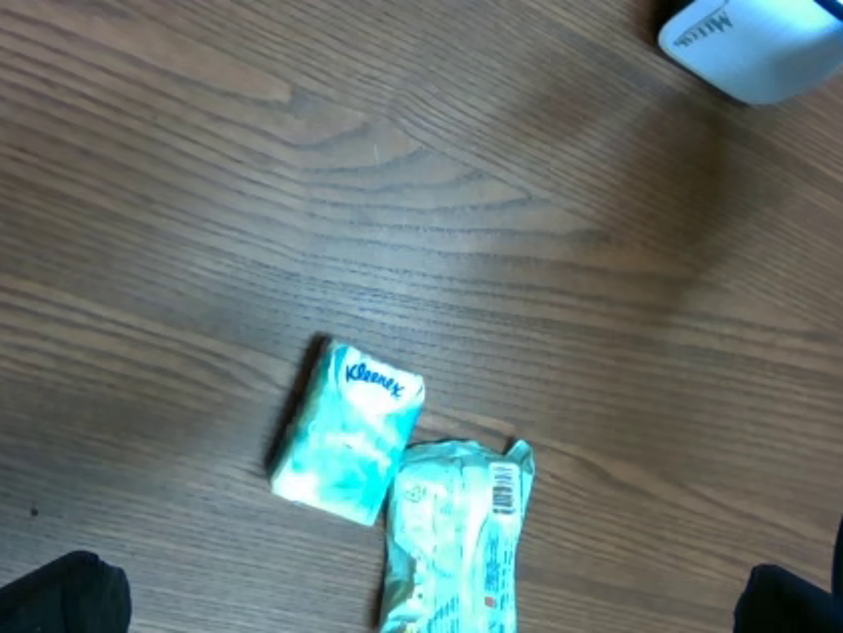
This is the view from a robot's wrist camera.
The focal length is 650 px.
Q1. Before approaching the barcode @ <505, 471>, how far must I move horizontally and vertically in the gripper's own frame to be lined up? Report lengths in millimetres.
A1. Move 42 mm right and 125 mm down.

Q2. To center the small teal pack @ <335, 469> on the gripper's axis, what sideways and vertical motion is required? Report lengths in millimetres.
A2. Shift 40 mm left and 103 mm down.

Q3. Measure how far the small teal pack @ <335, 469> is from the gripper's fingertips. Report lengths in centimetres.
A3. It's 20.5 cm.

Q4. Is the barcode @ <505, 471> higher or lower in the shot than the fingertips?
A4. In the shot, the barcode @ <505, 471> appears higher than the fingertips.

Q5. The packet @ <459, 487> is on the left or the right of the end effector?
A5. For the packet @ <459, 487>, it's right.

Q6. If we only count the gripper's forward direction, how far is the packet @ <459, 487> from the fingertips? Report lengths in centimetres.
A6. It's 19.1 cm.

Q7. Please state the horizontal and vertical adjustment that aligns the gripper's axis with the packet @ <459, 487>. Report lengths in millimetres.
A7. Move the gripper 18 mm right and 126 mm down.

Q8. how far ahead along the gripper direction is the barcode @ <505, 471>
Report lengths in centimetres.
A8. Still 20.3 cm.

